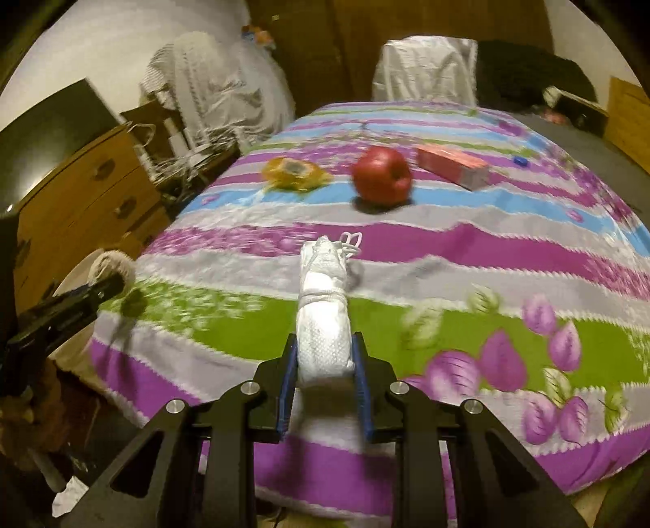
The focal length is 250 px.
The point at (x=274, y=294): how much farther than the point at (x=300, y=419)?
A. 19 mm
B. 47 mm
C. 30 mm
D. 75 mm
D
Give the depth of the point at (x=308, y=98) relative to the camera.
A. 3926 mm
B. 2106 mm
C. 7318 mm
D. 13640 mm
B
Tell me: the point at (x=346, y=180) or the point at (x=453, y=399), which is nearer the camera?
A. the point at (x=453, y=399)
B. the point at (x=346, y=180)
A
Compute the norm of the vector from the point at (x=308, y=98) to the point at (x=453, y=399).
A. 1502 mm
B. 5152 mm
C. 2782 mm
C
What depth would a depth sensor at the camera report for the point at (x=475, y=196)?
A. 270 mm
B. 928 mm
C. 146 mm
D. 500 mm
A
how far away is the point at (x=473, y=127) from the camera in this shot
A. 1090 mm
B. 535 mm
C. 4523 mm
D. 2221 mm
B
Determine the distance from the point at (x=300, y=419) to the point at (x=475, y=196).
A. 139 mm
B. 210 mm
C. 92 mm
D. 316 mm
D
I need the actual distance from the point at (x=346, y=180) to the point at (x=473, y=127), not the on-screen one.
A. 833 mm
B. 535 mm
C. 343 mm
B
